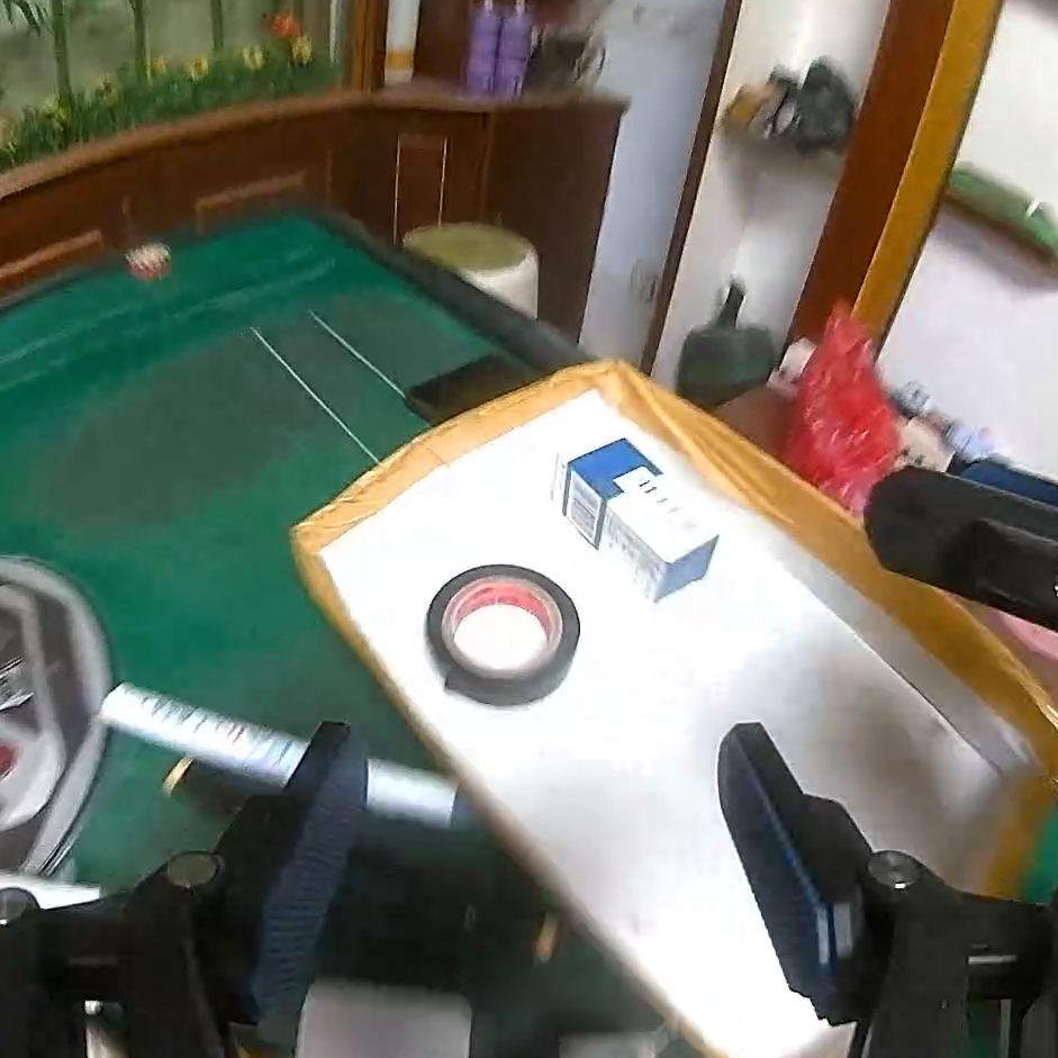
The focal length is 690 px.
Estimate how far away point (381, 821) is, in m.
0.23
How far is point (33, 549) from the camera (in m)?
0.29
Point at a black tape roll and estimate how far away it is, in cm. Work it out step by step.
Location: (514, 586)
Opposite edges: (428, 608), (571, 659)
Apparent size = sqrt((571 - 428)^2 + (659 - 608)^2) = 152 px
Actual size ≈ 6.0 cm
Depth = focal length * actual size / apparent size = 690 * 6.0 / 152 = 27.2 cm
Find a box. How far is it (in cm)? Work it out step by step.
Location: (614, 495)
Opposite edges: (572, 458), (701, 576)
Apparent size = sqrt((701 - 572)^2 + (576 - 458)^2) = 175 px
Actual size ≈ 7.7 cm
Depth = focal length * actual size / apparent size = 690 * 7.7 / 175 = 30.4 cm
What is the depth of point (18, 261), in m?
0.85
